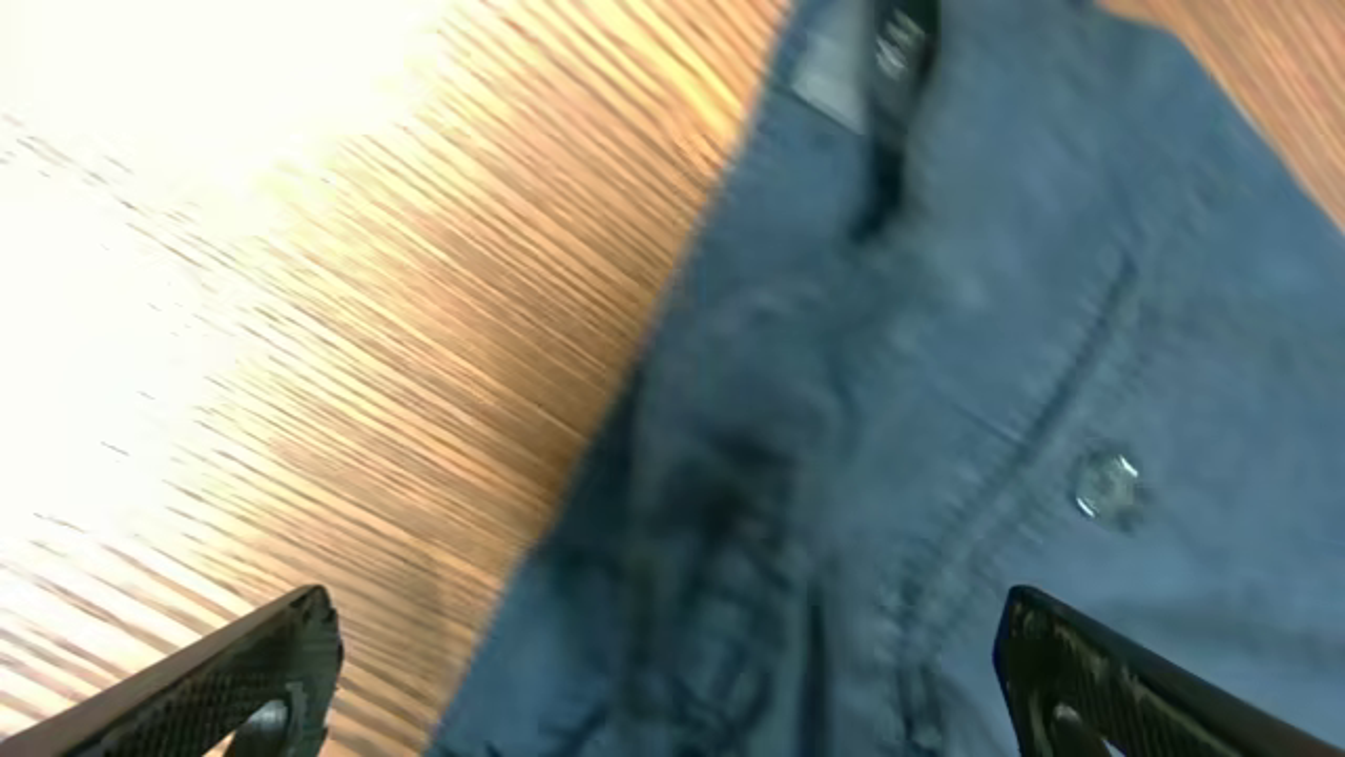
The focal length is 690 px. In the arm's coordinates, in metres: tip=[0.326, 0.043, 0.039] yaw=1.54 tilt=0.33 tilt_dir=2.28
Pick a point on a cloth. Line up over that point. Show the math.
Cloth: at (1077, 312)
Going straight down, the gripper lands at: (608, 480)
Offset right in the picture ≈ 0.117 m
Offset up in the picture ≈ 0.033 m
Picture right, in the arm's axes = (cos(yaw), sin(yaw)) = (cos(1.54), sin(1.54)) = (0.031, 1.000)
Picture up, in the arm's axes = (-sin(yaw), cos(yaw)) = (-1.000, 0.031)
Move = offset right × picture right + offset up × picture up = 0.117 × (0.031, 1.000) + 0.033 × (-1.000, 0.031) = (-0.029, 0.118) m
Goal = tip + move = (0.326, 0.043) + (-0.029, 0.118) = (0.297, 0.161) m
Length of the move = √((-0.029)² + 0.118²) = 0.122 m
Lined up before the move (within 0.02 m)? 0.122 ≥ 0.02, so no
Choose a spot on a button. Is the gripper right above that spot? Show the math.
Button: at (1108, 474)
Going straight down, the gripper lands at: (608, 480)
Offset right in the picture ≈ 0.136 m
Offset up in the picture ≈ -0.011 m
Picture right, in the arm's axes = (cos(yaw), sin(yaw)) = (cos(1.54), sin(1.54)) = (0.031, 1.000)
Picture up, in the arm's axes = (-sin(yaw), cos(yaw)) = (-1.000, 0.031)
Move = offset right × picture right + offset up × picture up = 0.136 × (0.031, 1.000) + (-0.011) × (-1.000, 0.031) = (0.015, 0.136) m
Goal = tip + move = (0.326, 0.043) + (0.015, 0.136) = (0.341, 0.179) m
Length of the move = √(0.015² + 0.136²) = 0.137 m
Lined up (within 0.02 m)? 0.137 ≥ 0.02, so no
